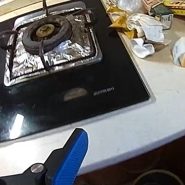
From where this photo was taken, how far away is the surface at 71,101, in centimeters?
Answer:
around 35.6 centimeters
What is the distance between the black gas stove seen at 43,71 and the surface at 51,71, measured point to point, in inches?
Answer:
around 0.7 inches
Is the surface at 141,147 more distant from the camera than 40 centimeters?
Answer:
no
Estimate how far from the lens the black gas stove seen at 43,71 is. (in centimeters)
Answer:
around 39.4 centimeters
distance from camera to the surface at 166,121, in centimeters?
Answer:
around 31.0 centimeters
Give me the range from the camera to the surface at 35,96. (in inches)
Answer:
around 14.7 inches
